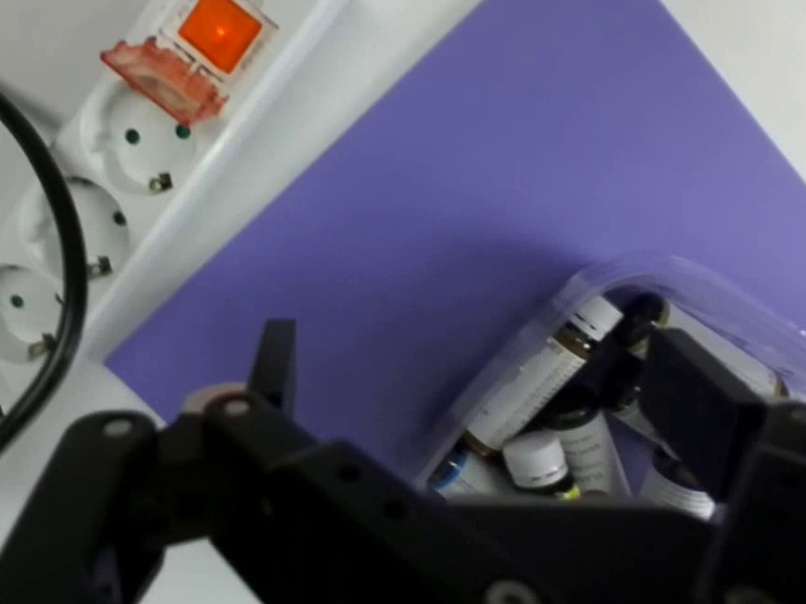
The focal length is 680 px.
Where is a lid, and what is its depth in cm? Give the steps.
Position in the image: (534, 457)
Opposite edges: (508, 469), (561, 449)
Span in pixels = sqrt((561 - 508)^2 + (469 - 449)^2) = 57 px
Real span ≈ 2.1 cm
Distance from the camera = focal length * real span / span in pixels = 680 * 2.1 / 57 = 25.1 cm
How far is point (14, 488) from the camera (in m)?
0.330
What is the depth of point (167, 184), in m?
0.247
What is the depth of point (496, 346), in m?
0.283
